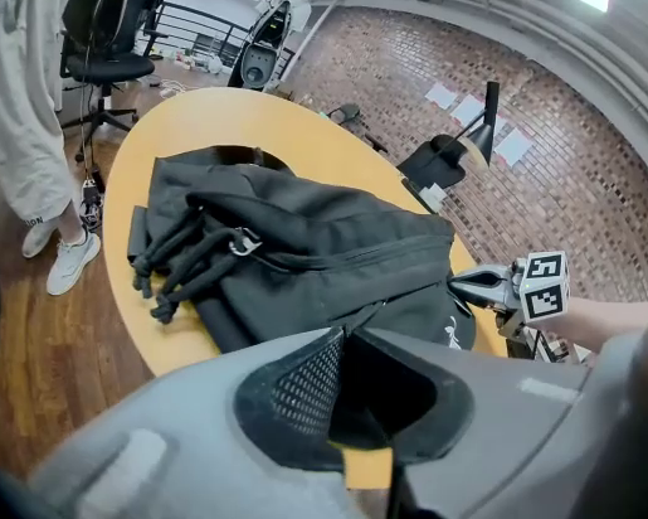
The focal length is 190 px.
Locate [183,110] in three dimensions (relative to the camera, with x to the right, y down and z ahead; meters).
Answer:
(-0.217, -0.213, 0.201)

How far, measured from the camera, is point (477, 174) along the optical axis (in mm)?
1234

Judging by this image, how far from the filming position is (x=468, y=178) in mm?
1298

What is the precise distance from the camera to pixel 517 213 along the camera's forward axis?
1.051 meters

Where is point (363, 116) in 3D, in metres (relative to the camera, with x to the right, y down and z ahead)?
(0.464, -1.797, 1.978)

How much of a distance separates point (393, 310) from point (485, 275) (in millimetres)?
269

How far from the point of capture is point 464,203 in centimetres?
136.4

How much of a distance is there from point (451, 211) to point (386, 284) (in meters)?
1.779

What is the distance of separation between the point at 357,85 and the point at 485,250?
2566 mm

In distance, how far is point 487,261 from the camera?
129.4 centimetres

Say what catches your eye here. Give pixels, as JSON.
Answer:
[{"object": "bag", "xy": [303, 248]}]

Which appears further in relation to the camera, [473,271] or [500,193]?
[500,193]

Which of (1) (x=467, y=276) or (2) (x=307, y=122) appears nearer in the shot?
(1) (x=467, y=276)

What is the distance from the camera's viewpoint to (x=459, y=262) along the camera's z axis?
1.548 ft

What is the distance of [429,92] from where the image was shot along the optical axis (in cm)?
134.2

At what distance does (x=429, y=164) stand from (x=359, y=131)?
130.3 centimetres

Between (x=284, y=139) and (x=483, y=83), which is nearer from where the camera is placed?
(x=284, y=139)

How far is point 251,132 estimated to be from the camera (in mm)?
265
